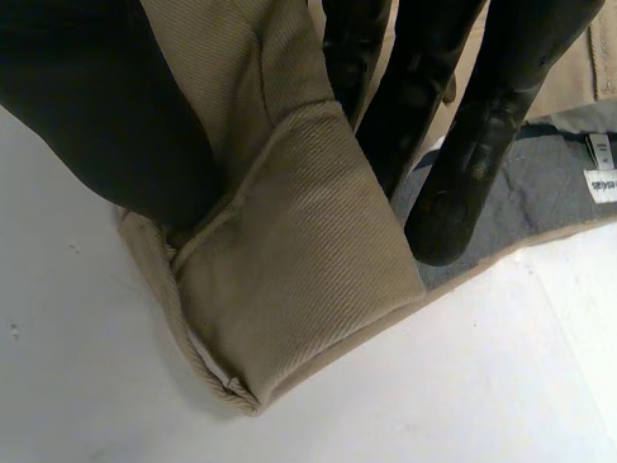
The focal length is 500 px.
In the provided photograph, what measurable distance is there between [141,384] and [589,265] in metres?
0.212

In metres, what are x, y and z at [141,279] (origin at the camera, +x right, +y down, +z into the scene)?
(-0.045, 0.013, 0.132)

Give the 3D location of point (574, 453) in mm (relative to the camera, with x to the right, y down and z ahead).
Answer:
(107, 89, 201)

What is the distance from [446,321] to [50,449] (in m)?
0.134

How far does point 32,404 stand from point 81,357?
0.049 feet

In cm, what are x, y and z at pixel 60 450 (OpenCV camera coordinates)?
(-5.9, 5.2, 11.2)

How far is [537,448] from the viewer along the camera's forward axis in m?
0.191

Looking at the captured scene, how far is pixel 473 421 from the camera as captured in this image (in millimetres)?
178

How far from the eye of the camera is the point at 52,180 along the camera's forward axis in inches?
5.06

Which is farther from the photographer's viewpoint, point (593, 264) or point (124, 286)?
point (593, 264)

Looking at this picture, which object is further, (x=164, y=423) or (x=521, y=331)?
(x=521, y=331)

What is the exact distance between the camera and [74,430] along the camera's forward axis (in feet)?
0.377

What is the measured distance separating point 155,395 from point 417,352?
0.091 m

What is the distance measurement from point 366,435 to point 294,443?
0.085 ft

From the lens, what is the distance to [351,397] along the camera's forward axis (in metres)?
0.156

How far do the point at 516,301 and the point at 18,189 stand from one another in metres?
0.184

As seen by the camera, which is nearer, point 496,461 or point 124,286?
point 124,286

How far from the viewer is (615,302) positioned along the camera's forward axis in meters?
0.244

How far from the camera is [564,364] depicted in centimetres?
21.2

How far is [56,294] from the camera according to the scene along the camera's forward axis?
0.397ft

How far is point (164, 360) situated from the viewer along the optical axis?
130 millimetres
